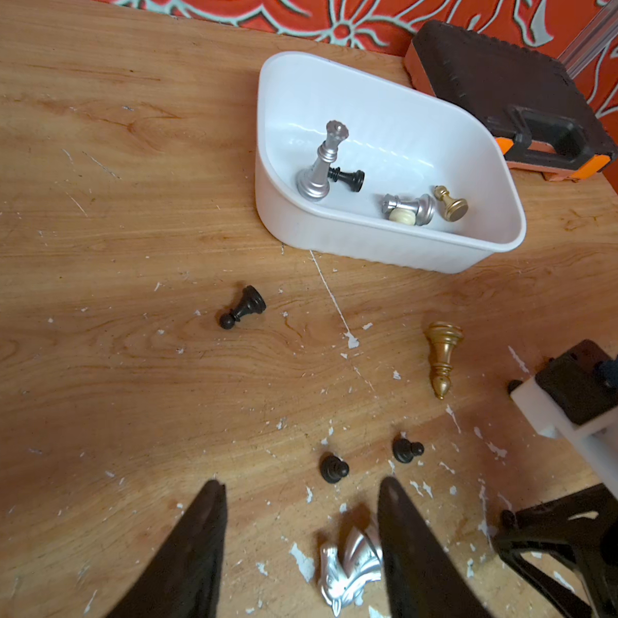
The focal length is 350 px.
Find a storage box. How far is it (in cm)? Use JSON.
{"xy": [378, 249], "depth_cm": 28.5}
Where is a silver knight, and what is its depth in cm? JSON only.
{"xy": [352, 562], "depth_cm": 19.9}
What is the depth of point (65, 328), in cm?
21.3
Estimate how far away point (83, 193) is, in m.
0.253
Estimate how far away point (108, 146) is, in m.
0.276
